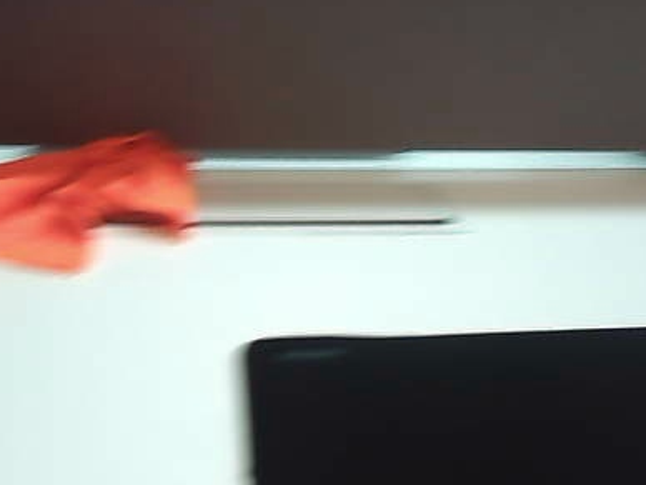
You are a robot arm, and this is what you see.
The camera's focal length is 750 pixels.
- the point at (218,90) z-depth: 675 millimeters
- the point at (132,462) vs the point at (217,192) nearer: the point at (132,462)
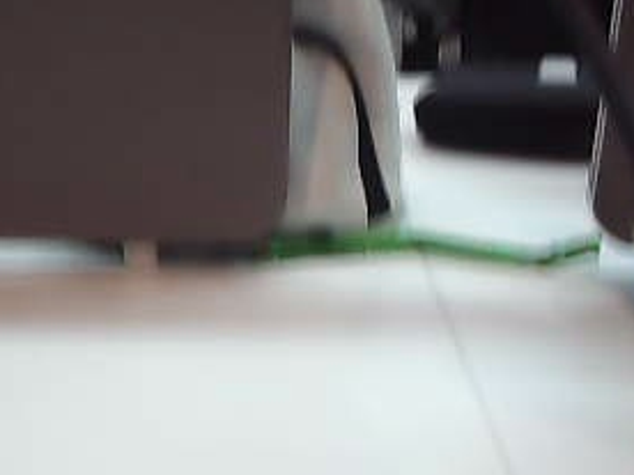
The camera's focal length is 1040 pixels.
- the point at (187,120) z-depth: 680 millimeters
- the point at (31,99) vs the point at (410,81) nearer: the point at (31,99)
